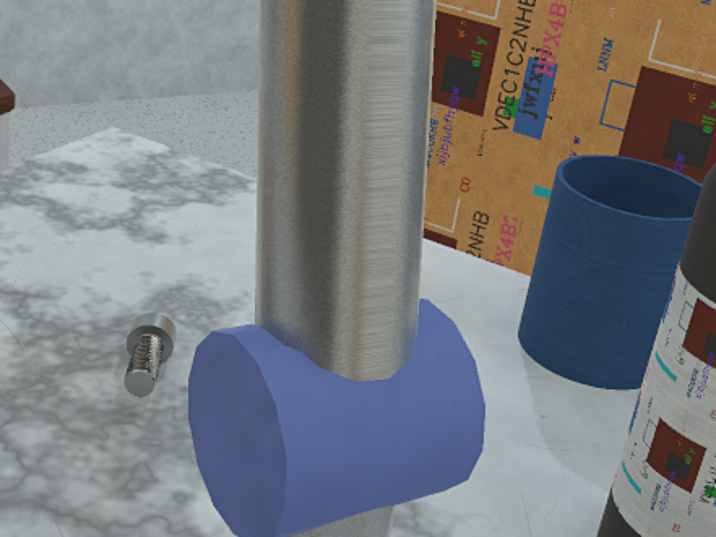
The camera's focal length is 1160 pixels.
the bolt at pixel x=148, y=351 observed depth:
0.59 meters
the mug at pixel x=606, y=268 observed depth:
0.63 meters
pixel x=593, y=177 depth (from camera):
0.69 meters
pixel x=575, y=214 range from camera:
0.63 meters
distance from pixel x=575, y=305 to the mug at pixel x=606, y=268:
0.03 meters
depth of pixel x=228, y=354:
0.28 meters
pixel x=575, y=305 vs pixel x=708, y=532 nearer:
pixel x=708, y=532
